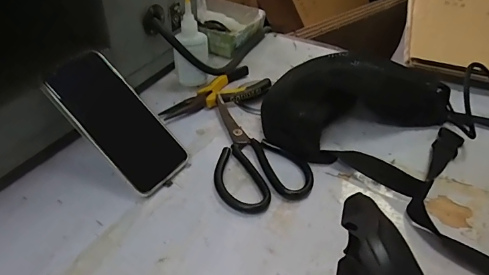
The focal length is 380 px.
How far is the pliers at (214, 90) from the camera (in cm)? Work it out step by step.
Opposite edges: (163, 119), (268, 78)
Physical size parallel to the image plane ≈ 15.5 cm
Apparent size = √((268 - 163)² + (119 - 78)²) = 113 px
Depth = focal length × physical size / apparent size = 380 × 15.5 / 113 = 52.1 cm
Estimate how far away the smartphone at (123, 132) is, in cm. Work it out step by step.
Opposite edges: (66, 63), (168, 181)
Physical size parallel to the image plane ≈ 16.8 cm
Apparent size = √((168 - 66)² + (181 - 63)²) = 156 px
Depth = focal length × physical size / apparent size = 380 × 16.8 / 156 = 40.9 cm
